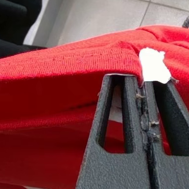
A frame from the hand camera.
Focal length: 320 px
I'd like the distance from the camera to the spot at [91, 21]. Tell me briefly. The range from the camera to the spot at [91, 21] is 145.0 cm.
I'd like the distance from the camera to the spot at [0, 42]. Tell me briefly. The range from the camera to the spot at [0, 42] is 64.9 cm.
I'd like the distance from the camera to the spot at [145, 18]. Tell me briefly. The range from the camera to the spot at [145, 18] is 120.3 cm.
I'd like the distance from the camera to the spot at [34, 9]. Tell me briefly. The range from the camera to the spot at [34, 9] is 76.6 cm.
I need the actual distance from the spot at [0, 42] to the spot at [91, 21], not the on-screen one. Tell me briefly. Between the spot at [0, 42] and the spot at [91, 21], the distance is 85.3 cm.
